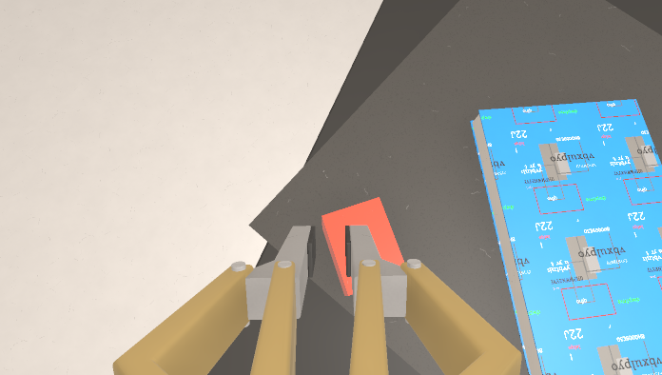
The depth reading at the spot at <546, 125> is 30.7 centimeters.
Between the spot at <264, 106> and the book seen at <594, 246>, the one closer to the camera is the book seen at <594, 246>.
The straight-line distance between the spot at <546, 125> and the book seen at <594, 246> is 11.0 centimeters.
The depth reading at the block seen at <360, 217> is 25.2 centimeters.
